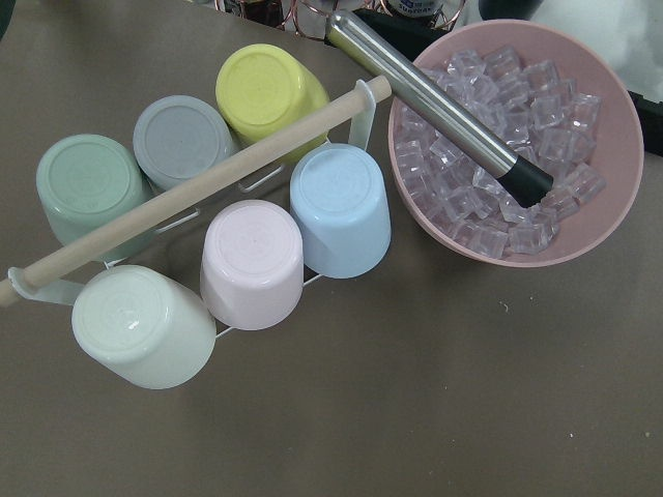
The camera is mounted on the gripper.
cup rack (x, y)	(157,207)
closest to lens, the spot at (116,77) or the spot at (546,48)	the spot at (546,48)
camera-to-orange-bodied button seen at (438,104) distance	no orange-bodied button in view
the spot at (571,196) depth (from camera)	41 centimeters
pink ice bowl position in the image	(613,155)
